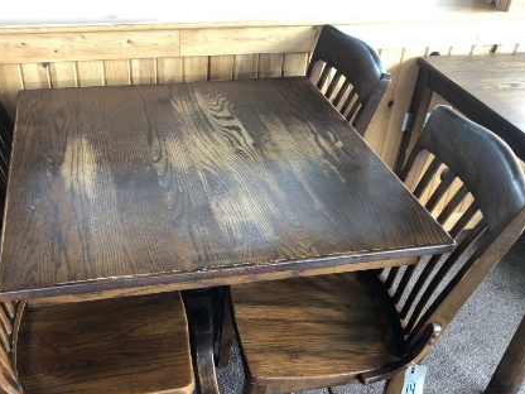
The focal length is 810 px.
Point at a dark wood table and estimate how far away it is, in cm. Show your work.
Position in the image: (194, 195)
Opposite edges: (9, 195), (418, 202)
Size in pixels = √((418 − 9)² + (202 − 195)²) = 409 px
True size ≈ 80.7 cm
Distance from the camera = focal length × true size / size in pixels = 810 × 80.7 / 409 = 159.8 cm
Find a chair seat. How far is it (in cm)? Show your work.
Position in the image: (106, 351)
Opposite edges: (17, 354), (188, 347)
Size in pixels = √((188 − 17)² + (354 − 347)²) = 171 px
True size ≈ 35.0 cm
Distance from the camera = focal length × true size / size in pixels = 810 × 35.0 / 171 = 165.8 cm
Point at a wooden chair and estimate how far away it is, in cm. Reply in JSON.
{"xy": [383, 299], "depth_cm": 178.0}
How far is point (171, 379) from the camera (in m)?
1.60
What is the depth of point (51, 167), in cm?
167.5
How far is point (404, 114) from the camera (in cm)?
234.9
